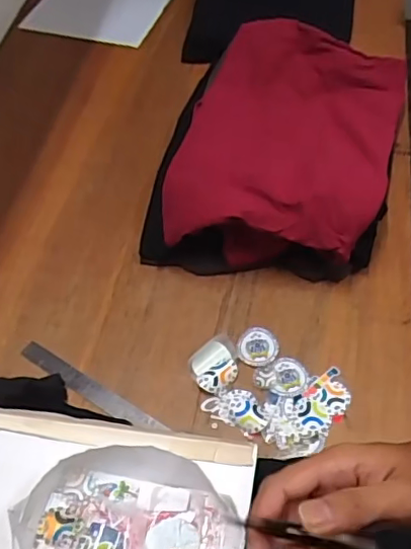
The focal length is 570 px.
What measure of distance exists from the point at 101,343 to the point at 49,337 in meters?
0.087

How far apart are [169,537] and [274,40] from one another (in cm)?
92.8

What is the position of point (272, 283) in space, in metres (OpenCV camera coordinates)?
(0.108, 0.016, 0.906)

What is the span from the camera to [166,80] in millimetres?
1277

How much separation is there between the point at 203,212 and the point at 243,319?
6.57 inches

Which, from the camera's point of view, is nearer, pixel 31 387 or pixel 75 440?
pixel 75 440

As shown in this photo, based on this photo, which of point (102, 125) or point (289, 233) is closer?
point (289, 233)

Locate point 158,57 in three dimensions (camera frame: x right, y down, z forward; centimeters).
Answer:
(-9.4, -45.1, 129.6)

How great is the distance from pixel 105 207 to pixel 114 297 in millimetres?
190

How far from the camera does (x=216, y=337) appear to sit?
0.835 m

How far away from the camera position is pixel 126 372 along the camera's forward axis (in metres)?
0.817

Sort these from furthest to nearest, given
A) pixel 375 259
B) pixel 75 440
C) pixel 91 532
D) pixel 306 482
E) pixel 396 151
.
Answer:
pixel 396 151 > pixel 375 259 > pixel 75 440 > pixel 91 532 > pixel 306 482

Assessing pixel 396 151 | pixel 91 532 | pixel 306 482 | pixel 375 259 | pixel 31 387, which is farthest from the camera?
pixel 396 151

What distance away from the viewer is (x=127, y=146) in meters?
1.154

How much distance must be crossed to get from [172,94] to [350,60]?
0.375m

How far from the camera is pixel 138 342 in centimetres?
84.5

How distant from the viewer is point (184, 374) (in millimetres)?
817

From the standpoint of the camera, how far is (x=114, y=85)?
125.4 cm

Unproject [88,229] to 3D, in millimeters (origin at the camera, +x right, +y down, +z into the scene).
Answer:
(-193, -70, 1002)

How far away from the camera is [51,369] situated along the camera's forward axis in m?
0.842

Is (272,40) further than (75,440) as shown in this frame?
Yes

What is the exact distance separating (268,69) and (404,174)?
0.321 m

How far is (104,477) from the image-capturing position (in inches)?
21.98
